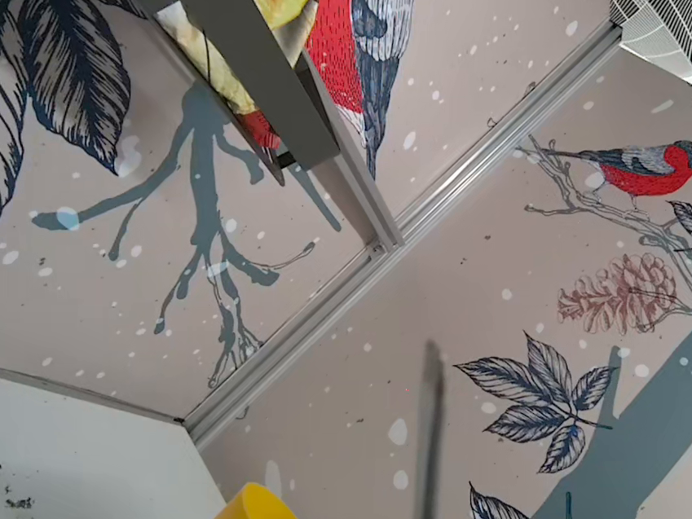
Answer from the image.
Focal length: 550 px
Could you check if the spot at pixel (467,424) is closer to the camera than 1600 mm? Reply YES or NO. YES
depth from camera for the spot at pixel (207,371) About 862 mm
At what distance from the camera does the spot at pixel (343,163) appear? About 688 mm
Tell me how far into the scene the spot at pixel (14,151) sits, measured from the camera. About 512 mm
